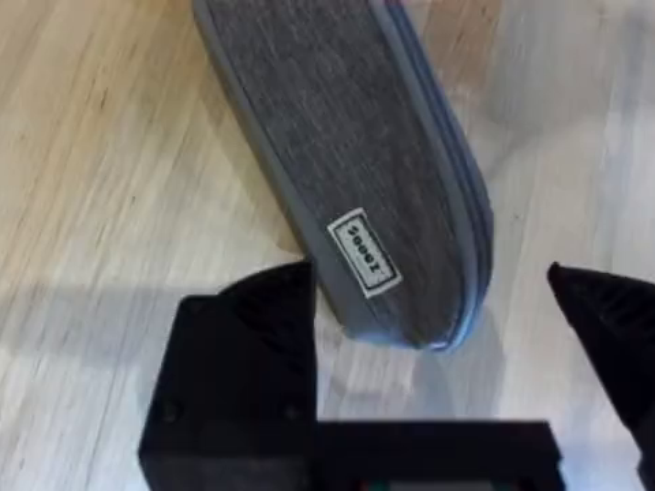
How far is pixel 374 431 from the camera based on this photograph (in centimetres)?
9.6

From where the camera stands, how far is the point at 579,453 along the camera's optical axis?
0.911 feet

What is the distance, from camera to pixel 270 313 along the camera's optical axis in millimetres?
140

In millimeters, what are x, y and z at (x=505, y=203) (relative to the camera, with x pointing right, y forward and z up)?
(105, 294, 24)

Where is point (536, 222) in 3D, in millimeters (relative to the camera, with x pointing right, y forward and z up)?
(125, 298, 13)

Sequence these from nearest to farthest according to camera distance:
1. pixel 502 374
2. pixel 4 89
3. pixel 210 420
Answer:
pixel 210 420
pixel 4 89
pixel 502 374

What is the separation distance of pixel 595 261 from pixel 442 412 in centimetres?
13.8

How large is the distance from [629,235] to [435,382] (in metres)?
0.166

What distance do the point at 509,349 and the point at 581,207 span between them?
0.342 feet

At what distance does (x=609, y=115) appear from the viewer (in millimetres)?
331

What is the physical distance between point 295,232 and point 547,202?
161mm

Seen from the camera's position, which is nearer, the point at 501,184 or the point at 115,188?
the point at 115,188

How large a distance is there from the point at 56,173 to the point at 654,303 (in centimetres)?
25.7

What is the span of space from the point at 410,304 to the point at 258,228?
0.278 ft

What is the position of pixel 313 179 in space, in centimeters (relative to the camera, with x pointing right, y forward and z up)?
(-0.6, 21.6, 2.9)

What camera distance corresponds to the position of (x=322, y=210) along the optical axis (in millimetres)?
218

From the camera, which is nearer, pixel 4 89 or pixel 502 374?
pixel 4 89

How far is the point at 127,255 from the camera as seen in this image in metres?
0.228

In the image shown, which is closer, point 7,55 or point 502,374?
point 7,55

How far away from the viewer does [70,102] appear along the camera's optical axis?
0.233 m

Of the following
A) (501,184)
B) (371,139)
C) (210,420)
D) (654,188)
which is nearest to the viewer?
(210,420)

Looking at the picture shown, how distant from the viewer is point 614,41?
345 mm

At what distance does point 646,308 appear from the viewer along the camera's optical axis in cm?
19.1
